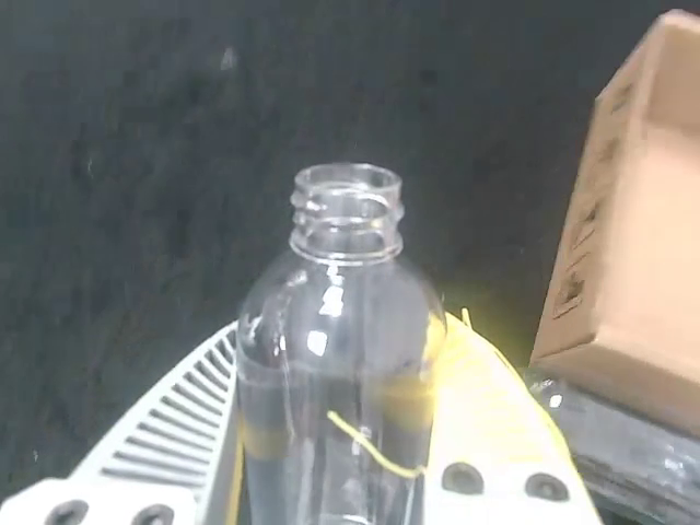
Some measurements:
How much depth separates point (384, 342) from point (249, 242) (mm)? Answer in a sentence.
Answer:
My estimate is 132 millimeters.
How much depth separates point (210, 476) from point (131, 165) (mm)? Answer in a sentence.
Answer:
My estimate is 161 millimeters.
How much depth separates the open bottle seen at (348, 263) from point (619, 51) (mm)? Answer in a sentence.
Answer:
My estimate is 181 millimeters.
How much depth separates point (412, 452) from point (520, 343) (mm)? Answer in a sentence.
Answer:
My estimate is 116 millimeters.
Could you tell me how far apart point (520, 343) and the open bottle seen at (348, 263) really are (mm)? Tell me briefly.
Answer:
Somewhere around 142 millimeters.
